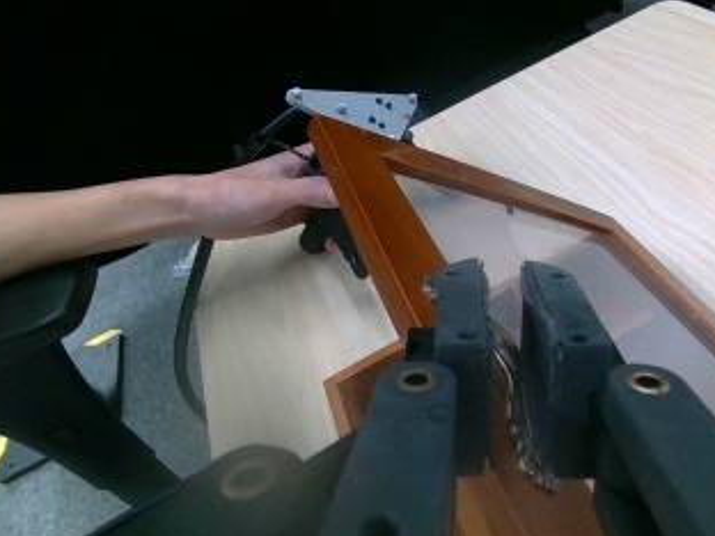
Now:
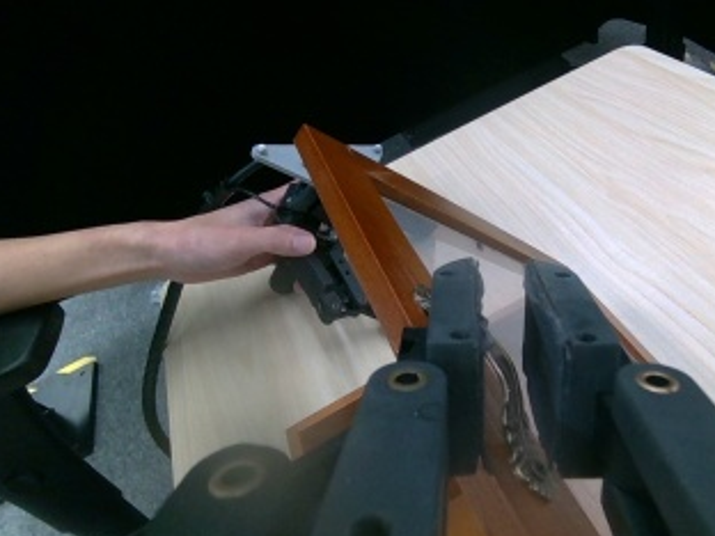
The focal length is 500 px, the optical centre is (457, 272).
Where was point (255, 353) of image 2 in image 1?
[286, 312]
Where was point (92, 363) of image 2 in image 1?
[118, 335]
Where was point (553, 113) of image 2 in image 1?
[587, 70]
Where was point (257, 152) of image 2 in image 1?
[292, 96]
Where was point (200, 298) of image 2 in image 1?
[229, 259]
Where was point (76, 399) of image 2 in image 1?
[104, 370]
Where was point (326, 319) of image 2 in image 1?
[360, 273]
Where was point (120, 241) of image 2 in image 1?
[152, 194]
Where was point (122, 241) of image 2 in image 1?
[154, 194]
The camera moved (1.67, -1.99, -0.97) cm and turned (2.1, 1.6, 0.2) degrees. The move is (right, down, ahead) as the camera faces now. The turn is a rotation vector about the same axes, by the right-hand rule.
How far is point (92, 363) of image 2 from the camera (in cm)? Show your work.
Same point in image 1: (118, 335)
Lens distortion: small
With the camera's turn undone = (118, 335) rotated by (-2.1, -1.6, -0.2) degrees = (96, 356)
Disparity in y = 356 - 363 = -7 px, too small to triangulate
Estimated depth ≈ 141.7 cm
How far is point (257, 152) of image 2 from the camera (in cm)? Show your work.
Same point in image 1: (292, 96)
Lens distortion: small
With the camera's turn undone = (292, 96) rotated by (-2.1, -1.6, -0.2) degrees = (278, 115)
Disparity in y = 115 - 152 = -37 px
Pixels from centre = 115 - 272 = -157 px
Depth = (focal length × move down - pixels from centre × move ahead) / disparity = (500 × (-1.99) - (-157) × (-0.97)) / (-37) = (-995 - 152.29) / (-37) = -1147.29 / (-37) = 31.0 cm
